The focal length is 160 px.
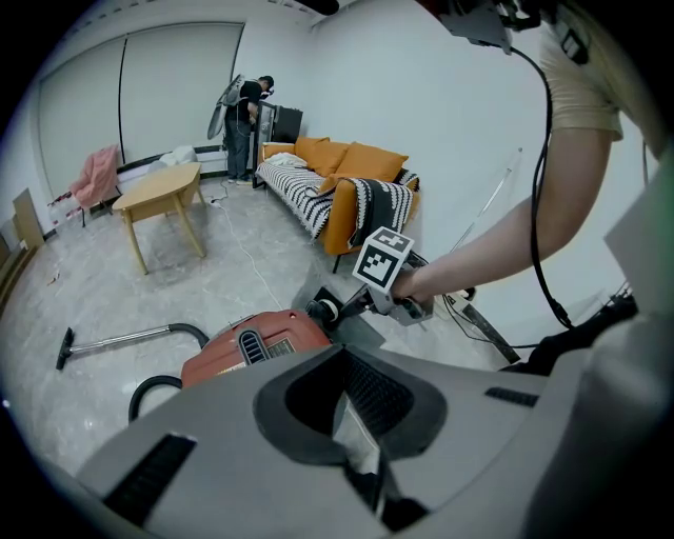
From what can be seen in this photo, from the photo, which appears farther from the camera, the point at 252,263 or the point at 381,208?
the point at 252,263

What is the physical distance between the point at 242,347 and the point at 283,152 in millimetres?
2005

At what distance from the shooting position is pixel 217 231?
105.8cm

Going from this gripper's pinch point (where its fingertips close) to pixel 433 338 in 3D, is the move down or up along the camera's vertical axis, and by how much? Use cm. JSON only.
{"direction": "down", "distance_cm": 35.3}

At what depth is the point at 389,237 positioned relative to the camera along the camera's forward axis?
247mm

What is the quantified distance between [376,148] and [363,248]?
3.714 ft

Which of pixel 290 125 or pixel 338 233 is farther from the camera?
pixel 290 125

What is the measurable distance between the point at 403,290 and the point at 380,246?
0.272ft

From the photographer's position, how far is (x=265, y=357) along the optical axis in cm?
18.2

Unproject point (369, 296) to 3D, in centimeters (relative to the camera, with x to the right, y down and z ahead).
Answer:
(5.1, 4.9, 27.4)

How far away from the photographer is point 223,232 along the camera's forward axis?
3.498 feet

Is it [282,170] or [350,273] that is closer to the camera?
[350,273]

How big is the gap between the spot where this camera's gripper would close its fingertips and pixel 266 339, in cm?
18.6

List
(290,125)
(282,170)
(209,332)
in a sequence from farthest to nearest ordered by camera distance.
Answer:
(290,125) → (282,170) → (209,332)

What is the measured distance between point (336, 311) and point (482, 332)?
123.3 centimetres

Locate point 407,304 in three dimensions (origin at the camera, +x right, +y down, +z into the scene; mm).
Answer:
(115, 62, 257)

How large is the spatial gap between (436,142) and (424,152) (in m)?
0.107

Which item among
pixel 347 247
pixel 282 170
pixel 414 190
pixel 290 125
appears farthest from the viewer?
pixel 290 125

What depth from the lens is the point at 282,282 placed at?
0.868 metres

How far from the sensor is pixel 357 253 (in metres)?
1.232

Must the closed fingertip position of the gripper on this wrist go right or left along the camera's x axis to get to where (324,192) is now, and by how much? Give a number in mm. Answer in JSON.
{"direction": "left", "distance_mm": 86}

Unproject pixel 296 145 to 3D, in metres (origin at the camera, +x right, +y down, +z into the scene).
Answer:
(-0.514, -1.458, 1.583)

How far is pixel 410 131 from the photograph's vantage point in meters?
0.913

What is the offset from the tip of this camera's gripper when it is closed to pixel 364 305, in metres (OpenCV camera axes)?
(0.039, 0.017, 0.183)

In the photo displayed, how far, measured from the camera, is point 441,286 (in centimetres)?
22.4

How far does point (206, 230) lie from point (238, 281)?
67.3 cm

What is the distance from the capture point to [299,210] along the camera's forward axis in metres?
0.953
